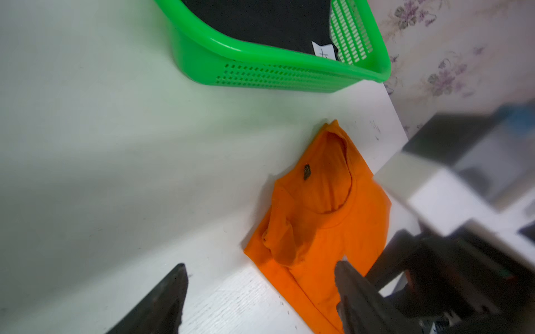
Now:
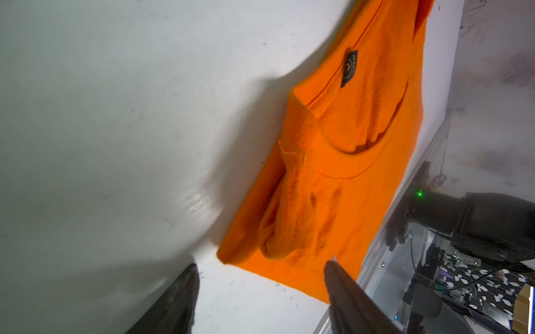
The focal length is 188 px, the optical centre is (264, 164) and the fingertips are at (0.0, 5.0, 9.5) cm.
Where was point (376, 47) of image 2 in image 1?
[322, 161]
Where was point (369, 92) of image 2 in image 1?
[325, 182]
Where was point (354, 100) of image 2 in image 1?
[316, 186]
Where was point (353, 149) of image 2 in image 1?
[322, 212]
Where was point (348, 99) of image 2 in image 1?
[311, 186]
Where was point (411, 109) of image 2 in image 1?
[367, 192]
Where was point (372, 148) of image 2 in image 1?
[336, 212]
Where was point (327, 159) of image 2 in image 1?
[302, 211]
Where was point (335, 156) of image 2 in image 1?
[308, 214]
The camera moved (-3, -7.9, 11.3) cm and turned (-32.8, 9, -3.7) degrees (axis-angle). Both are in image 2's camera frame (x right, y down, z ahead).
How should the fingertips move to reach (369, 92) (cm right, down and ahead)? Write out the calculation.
In image 1: (325, 182)
Lens distortion: small
Corrected for the turn = (325, 182) rotated by (32.8, -9, 3.7) degrees = (300, 72)
Disparity in x = 300 - 369 = -69 px
Pixels from centre = 300 - 264 = 36 px
Depth = (focal length × move right - pixels from centre × move ahead) / disparity = (188 × (-3) - 36 × 11.3) / (-69) = (-564 - 406.8) / (-69) = -970.8 / (-69) = 14.1 cm
Right of the camera ≈ 7.9 cm
Down from the camera ≈ -5.1 cm
From the fingertips = (right, down, depth) - fingertips = (7.9, -5.1, 14.1) - (0.0, 5.0, 9.5) = (7.9, -10.1, 4.6) cm
If I closed now, would that point be between the fingertips? no
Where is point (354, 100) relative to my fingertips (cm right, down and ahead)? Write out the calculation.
In image 1: (316, 186)
Lens distortion: small
Corrected for the turn = (316, 186) rotated by (32.8, -9, 3.7) degrees = (290, 76)
Disparity in x = 290 - 354 = -64 px
Pixels from centre = 290 - 264 = 26 px
Depth = (focal length × move right - pixels from centre × move ahead) / disparity = (188 × (-3) - 26 × 11.3) / (-64) = (-564 - 293.8) / (-64) = -857.8 / (-64) = 13.4 cm
Right of the camera ≈ 6.5 cm
Down from the camera ≈ -4.3 cm
From the fingertips = (right, down, depth) - fingertips = (6.5, -4.3, 13.4) - (0.0, 5.0, 9.5) = (6.5, -9.3, 3.9) cm
If I closed now, would that point be between the fingertips? no
